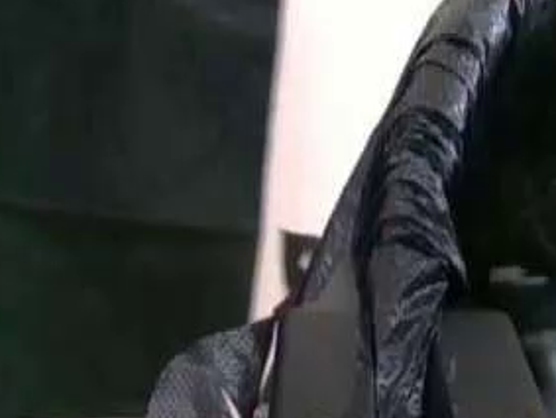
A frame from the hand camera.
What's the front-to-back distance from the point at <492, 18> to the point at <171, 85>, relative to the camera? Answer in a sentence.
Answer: Along the optical axis, the point at <171, 85> is offset behind the point at <492, 18> by 284 millimeters.
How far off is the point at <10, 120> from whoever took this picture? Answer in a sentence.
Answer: The point at <10, 120> appears at a camera distance of 387 millimeters.
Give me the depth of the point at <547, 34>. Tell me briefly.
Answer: The depth at the point at <547, 34> is 150 millimeters.
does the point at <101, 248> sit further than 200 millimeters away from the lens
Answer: yes
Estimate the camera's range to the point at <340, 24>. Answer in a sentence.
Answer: In camera coordinates, the point at <340, 24> has a depth of 499 millimeters.
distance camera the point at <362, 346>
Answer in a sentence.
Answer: The point at <362, 346> appears at a camera distance of 108 millimeters.
